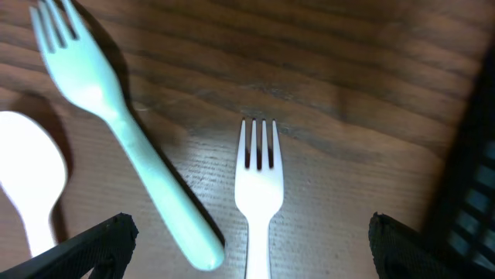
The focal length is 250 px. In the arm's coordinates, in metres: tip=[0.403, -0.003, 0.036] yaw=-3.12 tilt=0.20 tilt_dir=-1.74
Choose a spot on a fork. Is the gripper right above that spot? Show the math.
Fork: at (258, 180)
Where the gripper would land: (244, 185)
Gap right in the image ≈ 0.007 m
Gap up in the image ≈ 0.002 m
Image right, in the arm's axes = (cos(yaw), sin(yaw)) = (cos(-3.12), sin(-3.12)) = (-1.000, -0.022)
Image up, in the arm's axes = (-sin(yaw), cos(yaw)) = (0.022, -1.000)
Move = gap right × image right + gap up × image up = 0.007 × (-1.000, -0.022) + 0.002 × (0.022, -1.000) = (-0.007, -0.002) m
New position = tip + move = (0.403, -0.003) + (-0.007, -0.002) = (0.396, -0.005) m
Distance to move = √((-0.007)² + (-0.002)²) = 0.007 m
Lined up (within 0.02 m)? 0.007 < 0.02, so yes
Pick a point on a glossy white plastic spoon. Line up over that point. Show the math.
Glossy white plastic spoon: at (33, 167)
Where the gripper would land: (244, 185)
Gap right in the image ≈ -0.112 m
Gap up in the image ≈ 0.007 m
Image right, in the arm's axes = (cos(yaw), sin(yaw)) = (cos(-3.12), sin(-3.12)) = (-1.000, -0.022)
Image up, in the arm's axes = (-sin(yaw), cos(yaw)) = (0.022, -1.000)
Move = gap right × image right + gap up × image up = -0.112 × (-1.000, -0.022) + 0.007 × (0.022, -1.000) = (0.112, -0.005) m
New position = tip + move = (0.403, -0.003) + (0.112, -0.005) = (0.515, -0.008) m
Distance to move = √(0.112² + (-0.005)²) = 0.112 m
Lined up already (within 0.02 m)? 0.112 ≥ 0.02, so no
